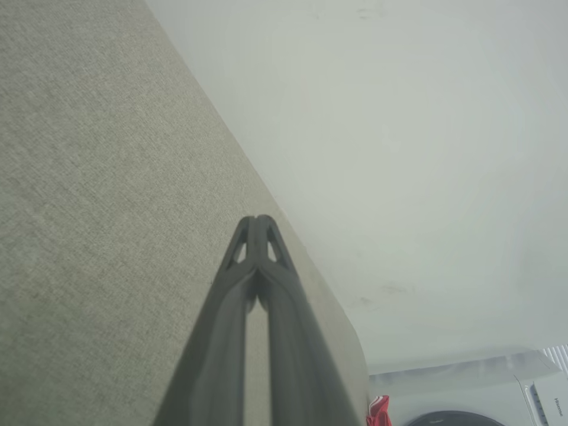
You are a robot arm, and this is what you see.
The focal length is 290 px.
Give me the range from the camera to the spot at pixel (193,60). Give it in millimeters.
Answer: Close to 539 mm.
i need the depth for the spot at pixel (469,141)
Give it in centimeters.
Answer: Close to 62 cm.
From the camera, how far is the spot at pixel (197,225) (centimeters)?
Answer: Depth: 26 cm.
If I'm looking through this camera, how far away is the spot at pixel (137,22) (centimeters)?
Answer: The camera is 29 cm from the spot at pixel (137,22).
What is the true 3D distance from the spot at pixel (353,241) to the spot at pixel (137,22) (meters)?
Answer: It's about 0.67 m.
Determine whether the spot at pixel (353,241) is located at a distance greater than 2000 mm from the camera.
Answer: no
